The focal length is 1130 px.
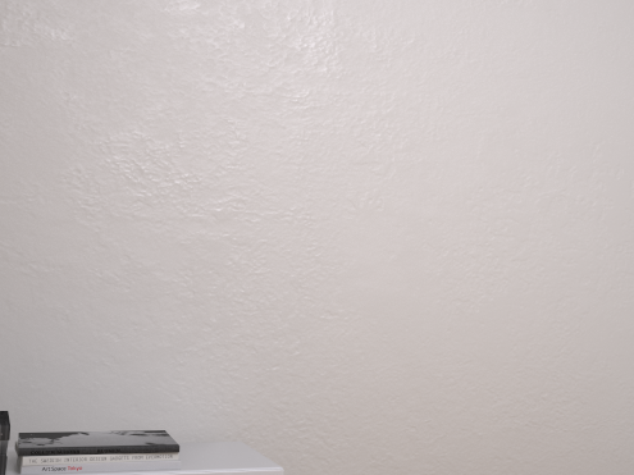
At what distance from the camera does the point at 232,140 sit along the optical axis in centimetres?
321

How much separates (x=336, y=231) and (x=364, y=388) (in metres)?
0.46

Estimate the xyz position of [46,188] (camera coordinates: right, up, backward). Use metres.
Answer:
(-0.70, 0.13, -3.07)

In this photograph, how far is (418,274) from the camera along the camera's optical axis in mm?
3346

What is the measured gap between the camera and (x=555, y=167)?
3.48m

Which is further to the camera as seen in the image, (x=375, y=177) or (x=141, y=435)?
(x=375, y=177)

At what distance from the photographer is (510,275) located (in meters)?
3.43

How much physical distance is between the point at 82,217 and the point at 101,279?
0.57ft

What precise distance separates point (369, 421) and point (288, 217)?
63 centimetres

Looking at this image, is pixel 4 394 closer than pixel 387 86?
Yes

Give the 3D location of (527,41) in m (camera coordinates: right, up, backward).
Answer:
(0.65, 0.61, -3.47)

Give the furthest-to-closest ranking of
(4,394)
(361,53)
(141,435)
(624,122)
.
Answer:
1. (624,122)
2. (361,53)
3. (4,394)
4. (141,435)

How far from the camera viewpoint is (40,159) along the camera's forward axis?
307cm

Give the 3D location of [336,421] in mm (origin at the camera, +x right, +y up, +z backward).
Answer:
(57, -525, -3267)

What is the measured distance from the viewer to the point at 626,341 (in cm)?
353

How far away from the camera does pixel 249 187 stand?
322 centimetres

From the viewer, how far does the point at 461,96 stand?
11.2 ft

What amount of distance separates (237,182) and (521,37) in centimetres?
100

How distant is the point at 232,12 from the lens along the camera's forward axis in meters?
3.22

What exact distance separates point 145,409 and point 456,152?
3.79 ft

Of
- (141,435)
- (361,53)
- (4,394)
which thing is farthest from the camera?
(361,53)

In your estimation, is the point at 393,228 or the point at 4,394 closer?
the point at 4,394

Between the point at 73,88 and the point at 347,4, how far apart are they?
81 cm
